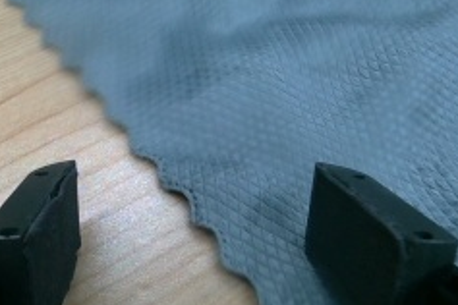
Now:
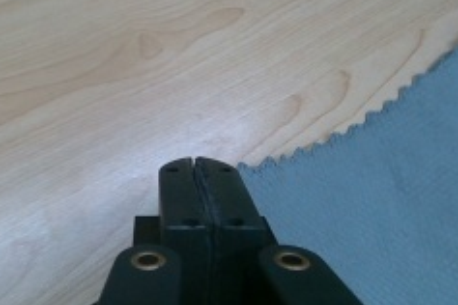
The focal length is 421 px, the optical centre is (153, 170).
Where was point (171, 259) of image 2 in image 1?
on the gripper
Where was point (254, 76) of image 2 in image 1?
out of view
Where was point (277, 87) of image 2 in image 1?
out of view
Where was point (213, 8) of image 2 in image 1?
out of view
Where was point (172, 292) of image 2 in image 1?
on the gripper
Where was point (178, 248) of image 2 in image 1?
on the gripper
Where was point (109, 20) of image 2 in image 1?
out of view
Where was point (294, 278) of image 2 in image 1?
on the gripper
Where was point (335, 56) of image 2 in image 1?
out of view
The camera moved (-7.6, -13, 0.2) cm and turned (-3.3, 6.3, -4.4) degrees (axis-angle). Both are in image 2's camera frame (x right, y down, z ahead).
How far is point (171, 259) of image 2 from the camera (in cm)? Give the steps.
Same point in image 1: it moves with the camera, so can't triangulate
Depth ≈ 7.6 cm
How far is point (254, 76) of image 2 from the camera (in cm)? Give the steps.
Same point in image 1: out of view, so can't triangulate
Depth ≈ 19.8 cm
